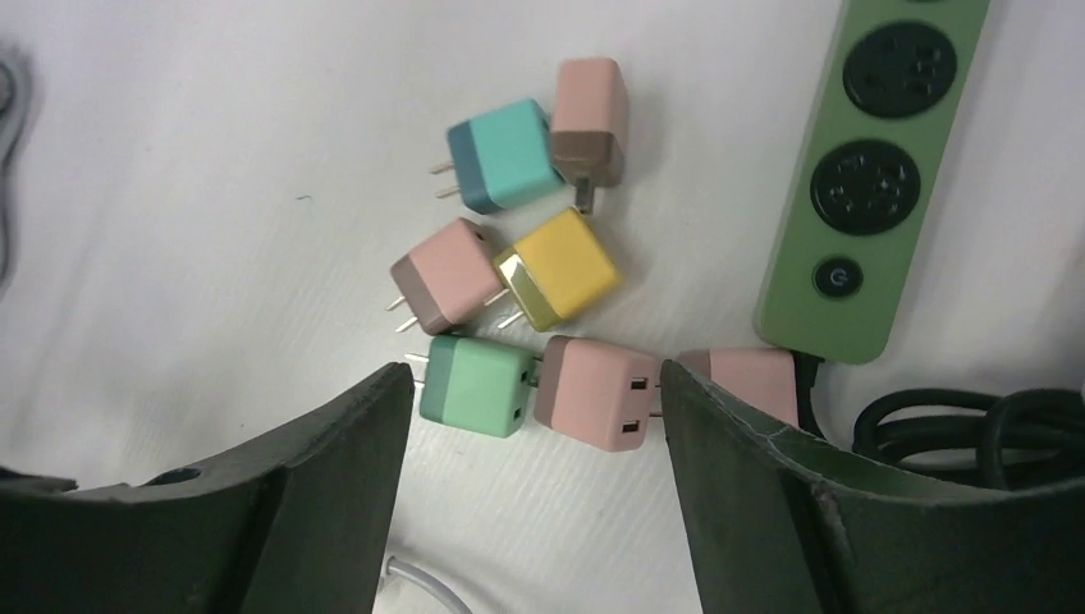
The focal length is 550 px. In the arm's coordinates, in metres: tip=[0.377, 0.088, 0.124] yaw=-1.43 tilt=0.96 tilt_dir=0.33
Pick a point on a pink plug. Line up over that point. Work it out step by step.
Pink plug: at (596, 376)
Going straight down, the gripper lands at: (589, 358)
Gap right in the picture ≈ 0.004 m
Gap up in the picture ≈ -0.008 m
Picture right, in the arm's axes = (cos(yaw), sin(yaw)) = (cos(-1.43), sin(-1.43)) = (0.140, -0.990)
Picture up, in the arm's axes = (-sin(yaw), cos(yaw)) = (0.990, 0.140)
Move = gap right × picture right + gap up × picture up = 0.004 × (0.140, -0.990) + (-0.008) × (0.990, 0.140) = (-0.007, -0.005) m
New position = tip + move = (0.377, 0.088) + (-0.007, -0.005) = (0.370, 0.083) m
Distance to move = √((-0.007)² + (-0.005)²) = 0.009 m
Lined up already (within 0.02 m)? 0.009 < 0.02, so yes
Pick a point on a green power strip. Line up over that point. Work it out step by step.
Green power strip: at (906, 44)
Going straight down, the gripper lands at: (589, 358)
Gap right in the picture ≈ 0.121 m
Gap up in the picture ≈ 0.117 m
Picture right, in the arm's axes = (cos(yaw), sin(yaw)) = (cos(-1.43), sin(-1.43)) = (0.140, -0.990)
Picture up, in the arm's axes = (-sin(yaw), cos(yaw)) = (0.990, 0.140)
Move = gap right × picture right + gap up × picture up = 0.121 × (0.140, -0.990) + 0.117 × (0.990, 0.140) = (0.133, -0.103) m
New position = tip + move = (0.377, 0.088) + (0.133, -0.103) = (0.510, -0.015) m
Distance to move = √(0.133² + (-0.103)²) = 0.168 m
Lined up already (within 0.02 m)? 0.168 ≥ 0.02, so no
